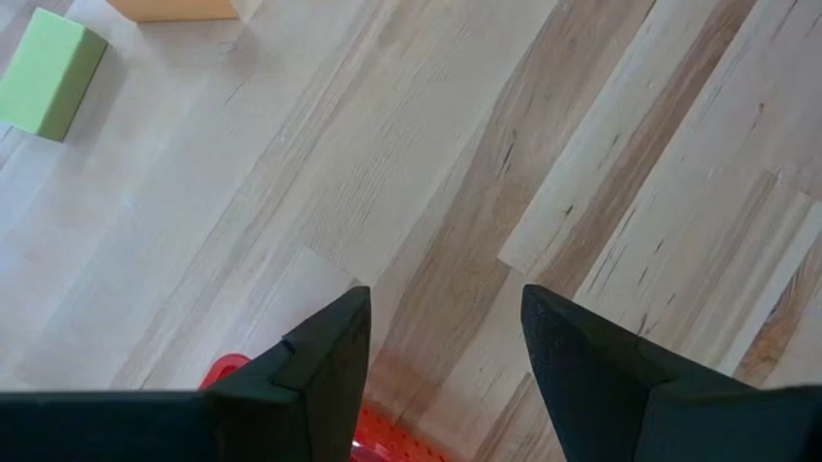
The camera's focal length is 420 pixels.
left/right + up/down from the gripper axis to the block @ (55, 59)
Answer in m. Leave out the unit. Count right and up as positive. (-0.194, 0.068)
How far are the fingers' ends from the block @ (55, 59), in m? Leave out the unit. 0.244
